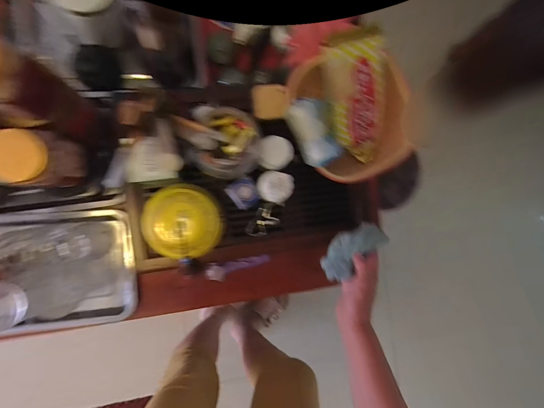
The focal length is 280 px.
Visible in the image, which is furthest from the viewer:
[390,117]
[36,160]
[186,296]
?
[186,296]

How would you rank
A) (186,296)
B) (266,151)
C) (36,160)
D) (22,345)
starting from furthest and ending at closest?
(22,345) → (186,296) → (266,151) → (36,160)

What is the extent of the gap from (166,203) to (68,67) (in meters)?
0.346

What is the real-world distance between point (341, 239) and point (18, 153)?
1.535 ft

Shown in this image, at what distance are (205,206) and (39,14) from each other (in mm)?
492

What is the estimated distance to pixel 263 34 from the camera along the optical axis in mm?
550

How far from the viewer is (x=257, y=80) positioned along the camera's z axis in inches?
20.89

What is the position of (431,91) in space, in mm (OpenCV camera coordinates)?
(670, -475, 1191)

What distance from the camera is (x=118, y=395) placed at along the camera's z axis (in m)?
1.034

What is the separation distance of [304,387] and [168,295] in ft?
1.135

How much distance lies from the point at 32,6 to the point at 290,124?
525mm

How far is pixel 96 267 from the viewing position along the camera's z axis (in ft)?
1.776

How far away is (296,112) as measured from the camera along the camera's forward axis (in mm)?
438

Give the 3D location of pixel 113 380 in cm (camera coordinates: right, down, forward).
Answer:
(-58.5, 65.3, 104.7)

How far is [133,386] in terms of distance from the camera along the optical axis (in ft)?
3.493

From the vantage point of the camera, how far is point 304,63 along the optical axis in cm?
45.2

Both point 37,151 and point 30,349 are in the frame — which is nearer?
point 37,151

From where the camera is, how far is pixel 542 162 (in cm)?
91.3

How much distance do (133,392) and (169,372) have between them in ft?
2.129

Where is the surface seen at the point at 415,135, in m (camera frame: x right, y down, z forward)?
(0.642, -0.306, 1.263)

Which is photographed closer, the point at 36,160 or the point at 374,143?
the point at 36,160

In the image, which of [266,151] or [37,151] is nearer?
[37,151]

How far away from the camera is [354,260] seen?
1.477 feet
